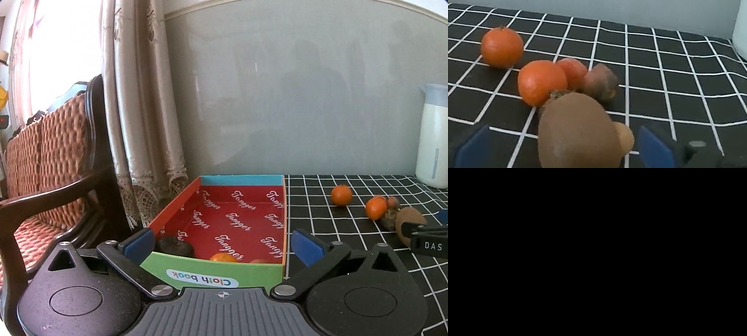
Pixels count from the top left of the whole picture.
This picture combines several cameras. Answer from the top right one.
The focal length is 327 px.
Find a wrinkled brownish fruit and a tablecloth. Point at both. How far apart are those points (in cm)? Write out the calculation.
Wrinkled brownish fruit: at (601, 82), depth ≈ 26.3 cm
Tablecloth: at (704, 104), depth ≈ 28.4 cm
Difference in the image plane ≈ 10.3 cm
Depth difference = 28.4 - 26.3 = 2.1 cm
Straight-line distance = sqrt(difference in the image plane^2 + depth difference^2) = sqrt(10.3^2 + 2.1^2) = 10.5 cm
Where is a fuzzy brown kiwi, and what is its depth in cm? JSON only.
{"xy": [578, 142], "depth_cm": 17.2}
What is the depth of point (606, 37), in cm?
40.6
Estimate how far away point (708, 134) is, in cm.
24.3
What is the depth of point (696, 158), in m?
0.081
